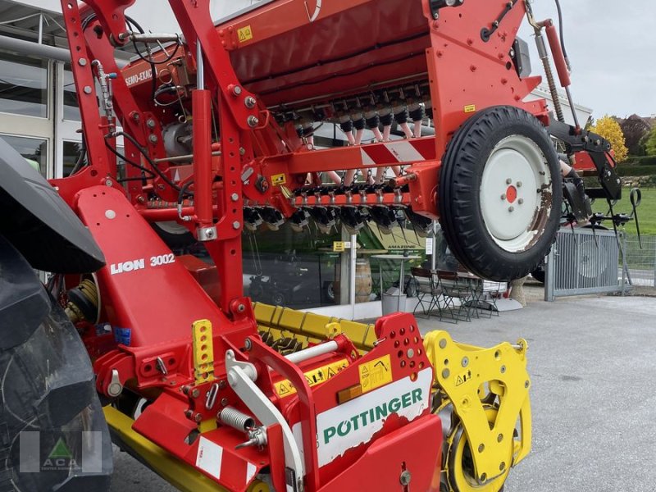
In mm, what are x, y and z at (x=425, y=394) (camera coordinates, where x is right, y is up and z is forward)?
(417, -639, 2352)

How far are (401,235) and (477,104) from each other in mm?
6393

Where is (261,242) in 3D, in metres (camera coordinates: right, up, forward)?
(-0.85, 0.05, 7.08)

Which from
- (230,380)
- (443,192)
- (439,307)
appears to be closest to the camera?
(230,380)

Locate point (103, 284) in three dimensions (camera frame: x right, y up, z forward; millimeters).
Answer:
(-979, -170, 2391)

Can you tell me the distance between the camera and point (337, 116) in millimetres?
3631

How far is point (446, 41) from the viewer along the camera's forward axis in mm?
2539

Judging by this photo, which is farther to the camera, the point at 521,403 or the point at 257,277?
the point at 257,277

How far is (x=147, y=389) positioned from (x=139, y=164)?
1584 millimetres

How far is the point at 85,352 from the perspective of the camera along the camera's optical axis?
151cm

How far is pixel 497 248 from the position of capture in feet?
8.30

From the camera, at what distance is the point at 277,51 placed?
9.89ft

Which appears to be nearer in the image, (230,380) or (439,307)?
(230,380)

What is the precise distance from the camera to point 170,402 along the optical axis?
2.30m

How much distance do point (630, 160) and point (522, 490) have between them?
4049 cm

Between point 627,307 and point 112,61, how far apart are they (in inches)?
429

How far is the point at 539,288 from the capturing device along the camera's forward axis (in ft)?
46.9

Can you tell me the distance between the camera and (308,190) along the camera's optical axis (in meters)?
3.40

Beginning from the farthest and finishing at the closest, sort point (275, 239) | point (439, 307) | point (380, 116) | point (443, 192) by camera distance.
point (439, 307) > point (275, 239) > point (380, 116) > point (443, 192)

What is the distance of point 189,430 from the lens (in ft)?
7.05

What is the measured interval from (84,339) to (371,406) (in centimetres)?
158

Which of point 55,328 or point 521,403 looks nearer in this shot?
point 55,328

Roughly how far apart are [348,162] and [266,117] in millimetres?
603
